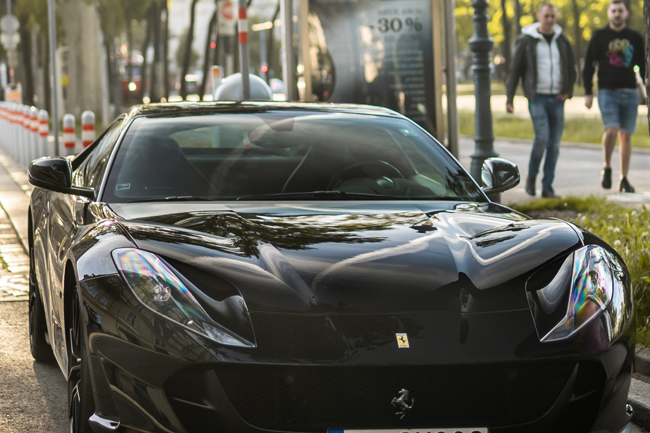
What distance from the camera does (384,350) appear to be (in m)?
4.16

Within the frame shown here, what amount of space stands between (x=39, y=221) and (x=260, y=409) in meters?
3.08

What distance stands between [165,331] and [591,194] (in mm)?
9929

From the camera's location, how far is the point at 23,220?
45.3 ft

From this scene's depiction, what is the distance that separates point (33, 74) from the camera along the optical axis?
5245 centimetres

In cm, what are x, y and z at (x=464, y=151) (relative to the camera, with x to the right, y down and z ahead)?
(250, -117, 2500)

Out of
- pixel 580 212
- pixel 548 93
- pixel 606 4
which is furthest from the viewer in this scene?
pixel 606 4

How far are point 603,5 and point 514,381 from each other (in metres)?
69.5

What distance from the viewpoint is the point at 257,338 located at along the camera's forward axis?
13.6ft

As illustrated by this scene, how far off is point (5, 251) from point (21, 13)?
90.3 ft

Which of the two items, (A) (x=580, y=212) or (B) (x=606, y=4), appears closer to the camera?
(A) (x=580, y=212)

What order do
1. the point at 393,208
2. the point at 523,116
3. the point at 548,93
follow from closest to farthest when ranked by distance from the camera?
the point at 393,208
the point at 548,93
the point at 523,116

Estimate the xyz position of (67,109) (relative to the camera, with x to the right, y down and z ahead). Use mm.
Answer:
(-5607, -2328, 30271)

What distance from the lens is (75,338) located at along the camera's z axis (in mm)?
4898

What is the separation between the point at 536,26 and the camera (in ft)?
46.2

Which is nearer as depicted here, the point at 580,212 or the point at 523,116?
the point at 580,212

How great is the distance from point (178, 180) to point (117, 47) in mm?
44340

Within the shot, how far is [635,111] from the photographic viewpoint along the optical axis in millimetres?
13930

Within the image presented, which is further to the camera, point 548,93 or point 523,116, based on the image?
point 523,116

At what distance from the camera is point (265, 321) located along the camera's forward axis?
4.16 m

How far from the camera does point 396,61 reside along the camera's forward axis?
1446 centimetres

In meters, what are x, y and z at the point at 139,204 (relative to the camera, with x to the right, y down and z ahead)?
(-0.71, -0.05, 5.32)

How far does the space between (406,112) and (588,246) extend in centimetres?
1006
